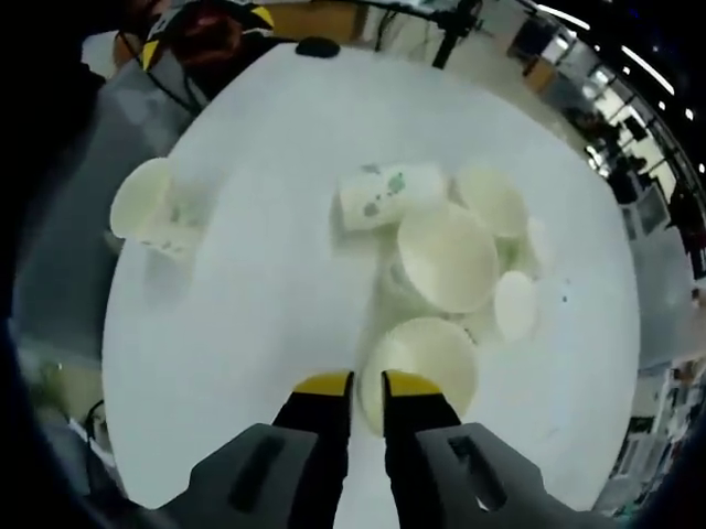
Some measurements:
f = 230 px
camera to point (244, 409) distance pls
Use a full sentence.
Seen from the camera, point (244, 409) lies at a depth of 16 cm.
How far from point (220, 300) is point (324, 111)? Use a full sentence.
The direct distance between point (324, 111) and point (220, 300) works out to 27 cm.
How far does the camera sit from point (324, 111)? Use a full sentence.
The estimated depth of point (324, 111) from the camera is 27 cm.
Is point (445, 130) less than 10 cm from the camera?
No.
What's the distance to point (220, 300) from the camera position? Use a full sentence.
The distance between the lens and point (220, 300) is 18 cm.
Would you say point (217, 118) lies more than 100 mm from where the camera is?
Yes.
